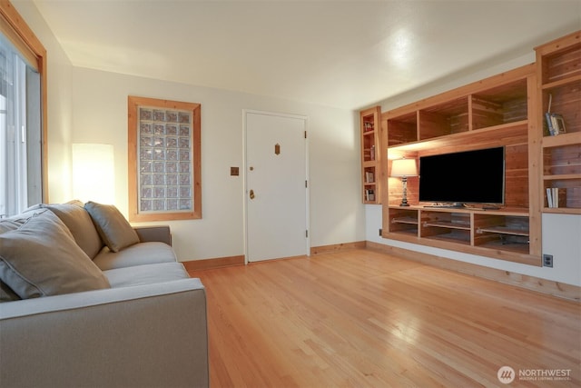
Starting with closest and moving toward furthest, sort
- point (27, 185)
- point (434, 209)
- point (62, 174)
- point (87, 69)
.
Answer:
1. point (27, 185)
2. point (62, 174)
3. point (87, 69)
4. point (434, 209)

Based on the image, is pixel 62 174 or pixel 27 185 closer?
pixel 27 185

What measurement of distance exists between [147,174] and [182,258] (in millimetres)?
1045

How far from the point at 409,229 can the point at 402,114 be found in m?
1.68

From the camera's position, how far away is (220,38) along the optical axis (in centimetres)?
226

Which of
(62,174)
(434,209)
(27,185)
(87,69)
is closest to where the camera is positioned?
(27,185)

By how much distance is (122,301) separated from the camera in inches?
32.8

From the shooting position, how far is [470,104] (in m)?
2.99

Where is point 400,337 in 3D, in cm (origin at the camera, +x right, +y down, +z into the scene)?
(69, 90, 170)

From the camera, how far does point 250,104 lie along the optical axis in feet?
11.6

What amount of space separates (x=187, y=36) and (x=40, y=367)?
91.5 inches

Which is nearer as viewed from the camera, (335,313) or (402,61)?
(335,313)

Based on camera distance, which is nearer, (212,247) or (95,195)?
(95,195)

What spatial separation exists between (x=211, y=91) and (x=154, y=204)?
1.52m

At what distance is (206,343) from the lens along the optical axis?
92 cm

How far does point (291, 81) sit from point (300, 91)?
35cm

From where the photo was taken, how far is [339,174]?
165 inches

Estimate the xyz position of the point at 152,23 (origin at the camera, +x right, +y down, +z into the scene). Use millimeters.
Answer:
(-1049, -1301, 2057)

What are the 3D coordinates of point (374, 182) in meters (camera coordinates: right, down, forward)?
(1.31, -0.18, 4.22)

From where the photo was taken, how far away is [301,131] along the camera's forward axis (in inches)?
153

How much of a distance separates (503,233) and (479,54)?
1.92 meters

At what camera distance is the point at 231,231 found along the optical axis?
135 inches

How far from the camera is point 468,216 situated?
3.56 m
